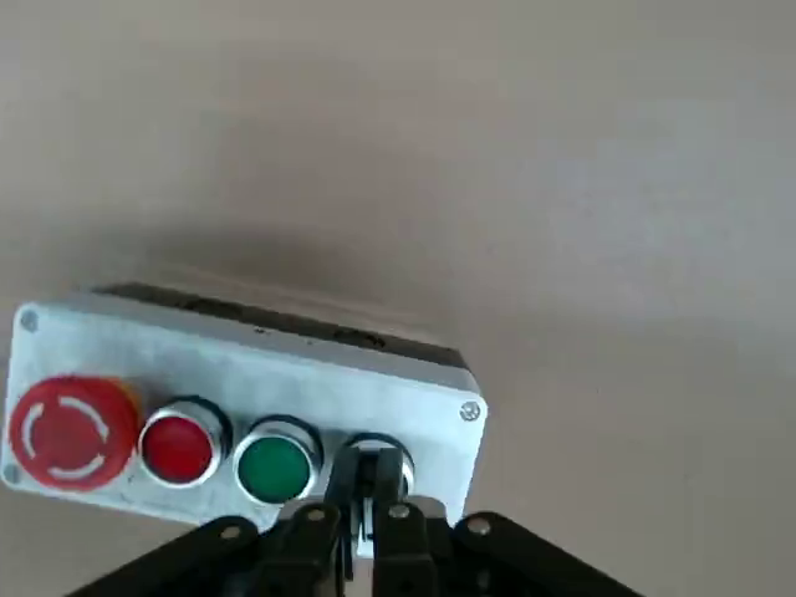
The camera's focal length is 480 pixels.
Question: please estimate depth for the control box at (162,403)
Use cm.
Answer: 16.7 centimetres.

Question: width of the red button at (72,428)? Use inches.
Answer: 1.5 inches.

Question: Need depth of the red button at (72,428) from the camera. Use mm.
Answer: 151 millimetres.

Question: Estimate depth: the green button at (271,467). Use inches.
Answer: 6.2 inches.

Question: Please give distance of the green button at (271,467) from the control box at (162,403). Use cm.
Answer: 4.6 centimetres.

